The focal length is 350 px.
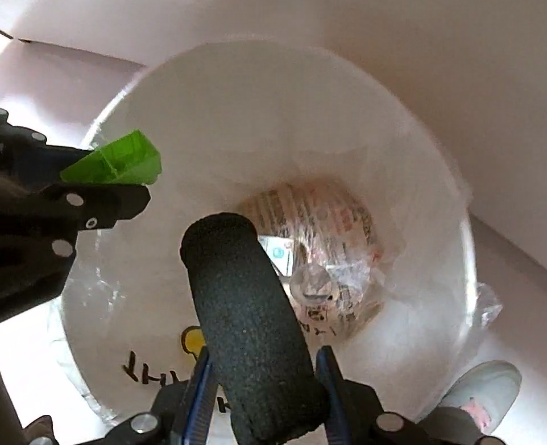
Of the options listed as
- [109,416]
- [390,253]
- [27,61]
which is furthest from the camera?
[27,61]

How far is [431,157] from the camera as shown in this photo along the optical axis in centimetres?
15.0

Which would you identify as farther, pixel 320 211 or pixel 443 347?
pixel 320 211

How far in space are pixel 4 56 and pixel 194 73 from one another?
939mm

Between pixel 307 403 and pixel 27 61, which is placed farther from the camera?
pixel 27 61

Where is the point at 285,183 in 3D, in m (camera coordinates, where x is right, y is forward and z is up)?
(0.014, 0.430, 0.048)

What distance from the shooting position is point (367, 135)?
0.205 meters

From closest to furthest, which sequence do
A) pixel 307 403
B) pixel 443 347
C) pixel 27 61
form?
pixel 307 403
pixel 443 347
pixel 27 61

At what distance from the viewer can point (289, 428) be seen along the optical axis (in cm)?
8.4

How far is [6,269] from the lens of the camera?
0.069 meters

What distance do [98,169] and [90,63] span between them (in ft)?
1.980

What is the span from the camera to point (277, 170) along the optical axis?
0.390m

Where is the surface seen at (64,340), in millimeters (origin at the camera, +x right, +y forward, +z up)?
(-132, 182, -69)

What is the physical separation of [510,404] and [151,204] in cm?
48.0

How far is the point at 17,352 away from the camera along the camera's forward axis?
529 mm

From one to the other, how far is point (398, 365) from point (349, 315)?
0.214m

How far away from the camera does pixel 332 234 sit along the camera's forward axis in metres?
0.434

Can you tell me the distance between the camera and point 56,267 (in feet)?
0.268

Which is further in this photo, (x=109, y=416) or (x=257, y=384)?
(x=109, y=416)

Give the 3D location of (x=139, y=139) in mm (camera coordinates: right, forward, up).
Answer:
(-62, 152, 40)

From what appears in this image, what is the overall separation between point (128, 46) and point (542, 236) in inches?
22.74

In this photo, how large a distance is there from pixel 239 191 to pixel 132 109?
201mm

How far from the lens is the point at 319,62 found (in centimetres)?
17.2
